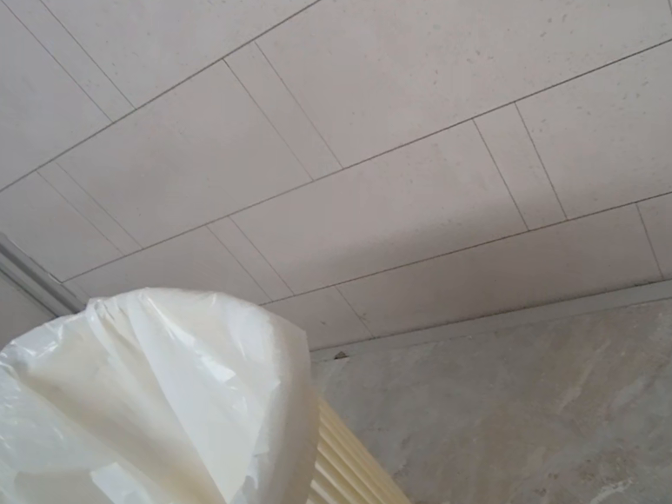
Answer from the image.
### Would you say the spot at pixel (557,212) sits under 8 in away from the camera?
No

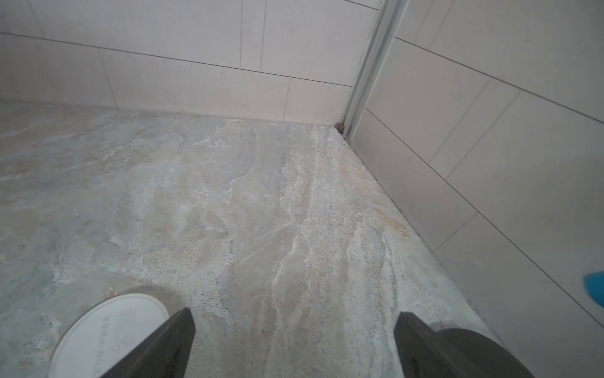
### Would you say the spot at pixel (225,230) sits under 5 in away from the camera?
No

